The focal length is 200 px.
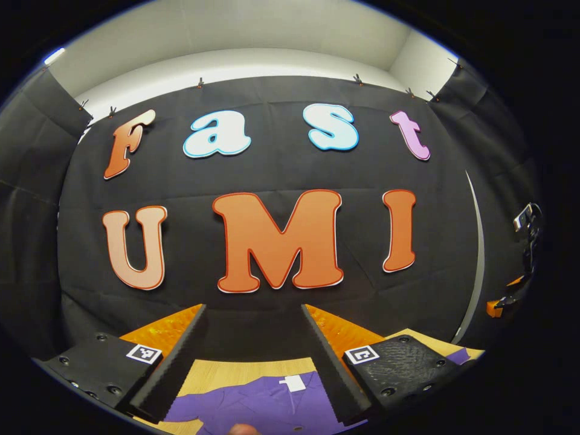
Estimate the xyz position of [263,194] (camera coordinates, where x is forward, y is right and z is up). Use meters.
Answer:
(0.568, -0.077, 0.077)

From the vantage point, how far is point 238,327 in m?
0.52

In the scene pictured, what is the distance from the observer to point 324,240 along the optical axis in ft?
1.82

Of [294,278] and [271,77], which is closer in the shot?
[294,278]

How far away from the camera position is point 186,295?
0.50 m

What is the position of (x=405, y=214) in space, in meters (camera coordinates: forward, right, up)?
(0.584, 0.401, 0.016)

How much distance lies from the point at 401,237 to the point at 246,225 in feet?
1.65

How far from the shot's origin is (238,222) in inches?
21.30

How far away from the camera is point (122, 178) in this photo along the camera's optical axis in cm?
53.1

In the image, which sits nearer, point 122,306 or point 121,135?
point 122,306

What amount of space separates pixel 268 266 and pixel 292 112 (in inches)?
24.48

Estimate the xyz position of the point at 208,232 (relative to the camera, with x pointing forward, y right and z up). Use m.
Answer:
(0.535, -0.239, -0.050)

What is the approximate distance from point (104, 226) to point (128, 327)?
0.48m

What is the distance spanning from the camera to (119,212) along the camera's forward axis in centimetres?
50.5

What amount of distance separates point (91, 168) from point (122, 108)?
1.474 ft

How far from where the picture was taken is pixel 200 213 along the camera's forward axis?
54.1 centimetres

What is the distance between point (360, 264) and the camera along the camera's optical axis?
54.1cm

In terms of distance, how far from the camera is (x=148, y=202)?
1.731 ft

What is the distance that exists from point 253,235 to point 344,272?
294mm

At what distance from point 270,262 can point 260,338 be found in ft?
1.02
